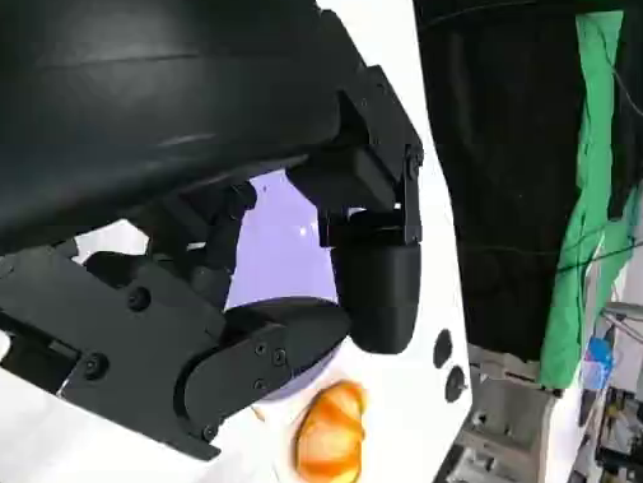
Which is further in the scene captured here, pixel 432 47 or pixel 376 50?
pixel 432 47

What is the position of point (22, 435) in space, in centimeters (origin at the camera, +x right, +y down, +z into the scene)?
(-15.5, 10.1, 26.0)

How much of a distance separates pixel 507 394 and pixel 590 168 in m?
2.230

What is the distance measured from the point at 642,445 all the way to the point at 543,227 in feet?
5.674

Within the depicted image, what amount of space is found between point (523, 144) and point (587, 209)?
18.0 centimetres

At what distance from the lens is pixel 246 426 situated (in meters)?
0.396

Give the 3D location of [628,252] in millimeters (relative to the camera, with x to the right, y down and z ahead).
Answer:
(889, 33, 1402)

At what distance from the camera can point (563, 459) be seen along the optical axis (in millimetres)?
1278

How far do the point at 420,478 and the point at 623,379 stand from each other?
1968 millimetres

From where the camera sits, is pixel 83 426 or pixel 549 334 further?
pixel 549 334

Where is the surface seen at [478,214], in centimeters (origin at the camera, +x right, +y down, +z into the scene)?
(31.6, -5.4, 100.2)

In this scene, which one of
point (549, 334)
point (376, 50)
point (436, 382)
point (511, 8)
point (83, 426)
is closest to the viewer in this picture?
point (83, 426)

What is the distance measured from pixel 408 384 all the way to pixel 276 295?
0.293m

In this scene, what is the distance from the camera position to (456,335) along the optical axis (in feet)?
2.423

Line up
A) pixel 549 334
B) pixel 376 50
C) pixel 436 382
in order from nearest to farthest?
1. pixel 376 50
2. pixel 436 382
3. pixel 549 334

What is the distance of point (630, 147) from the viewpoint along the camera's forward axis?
3.633ft

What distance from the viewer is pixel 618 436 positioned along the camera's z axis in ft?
7.751

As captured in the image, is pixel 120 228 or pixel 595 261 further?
pixel 595 261

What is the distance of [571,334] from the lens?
981 millimetres

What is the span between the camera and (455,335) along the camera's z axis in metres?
0.734

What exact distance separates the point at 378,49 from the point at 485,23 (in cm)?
47.0

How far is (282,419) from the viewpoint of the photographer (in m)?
0.432

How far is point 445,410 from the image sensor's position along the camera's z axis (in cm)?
72.5
